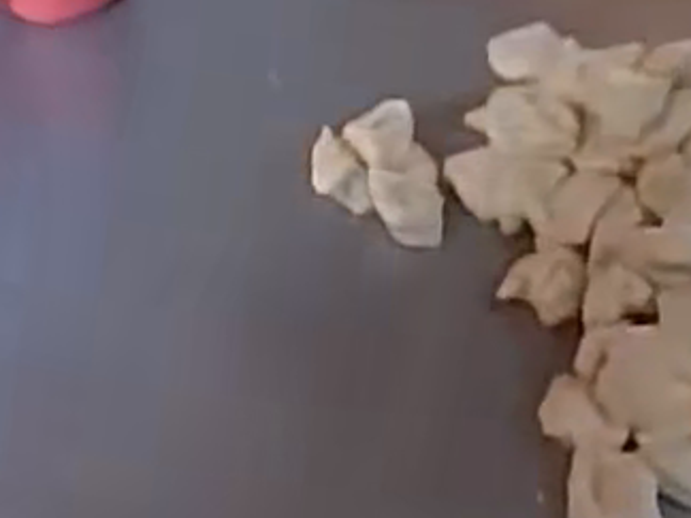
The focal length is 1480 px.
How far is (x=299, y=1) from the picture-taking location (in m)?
1.16

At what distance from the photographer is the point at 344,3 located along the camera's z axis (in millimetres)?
1159

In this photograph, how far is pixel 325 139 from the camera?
2.598ft

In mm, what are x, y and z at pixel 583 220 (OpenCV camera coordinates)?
(115, -18, 751)

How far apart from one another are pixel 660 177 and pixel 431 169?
0.379 ft

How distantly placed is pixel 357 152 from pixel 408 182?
34mm

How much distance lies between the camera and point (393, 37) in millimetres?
1162

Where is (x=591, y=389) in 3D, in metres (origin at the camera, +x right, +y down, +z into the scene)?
(0.111, 0.060, 0.694)

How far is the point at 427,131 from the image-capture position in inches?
31.59

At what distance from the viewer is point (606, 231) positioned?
726mm

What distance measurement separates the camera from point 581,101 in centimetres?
75.8

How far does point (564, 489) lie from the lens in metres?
0.68

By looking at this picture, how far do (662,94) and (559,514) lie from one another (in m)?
0.21

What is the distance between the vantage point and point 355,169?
0.78m

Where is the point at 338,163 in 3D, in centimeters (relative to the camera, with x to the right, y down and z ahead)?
(-0.4, -5.0, 78.1)
